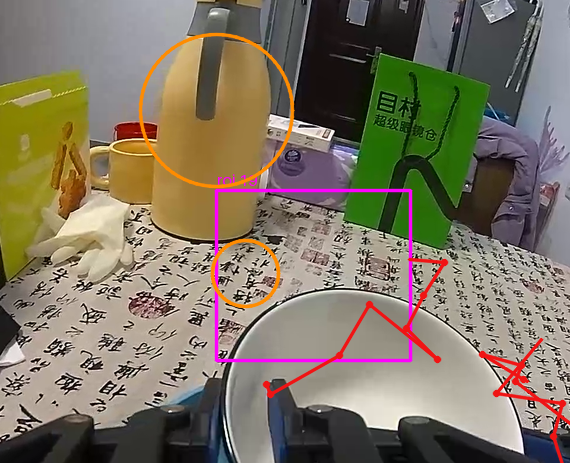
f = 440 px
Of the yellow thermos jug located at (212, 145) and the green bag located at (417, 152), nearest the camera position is the yellow thermos jug.
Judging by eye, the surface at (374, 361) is 7.2 inches from the camera.
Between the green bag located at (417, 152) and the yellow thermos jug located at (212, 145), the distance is 12.7 inches.
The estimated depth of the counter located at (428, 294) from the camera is 21.6 inches.
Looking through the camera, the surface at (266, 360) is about 6.1 inches away.
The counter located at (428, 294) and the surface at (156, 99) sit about 110.4 inches from each other.
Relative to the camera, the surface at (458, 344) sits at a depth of 6.8 inches.
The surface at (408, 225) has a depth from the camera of 27.4 inches.
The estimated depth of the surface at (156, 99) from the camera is 115.5 inches.
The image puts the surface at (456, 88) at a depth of 23.9 inches.
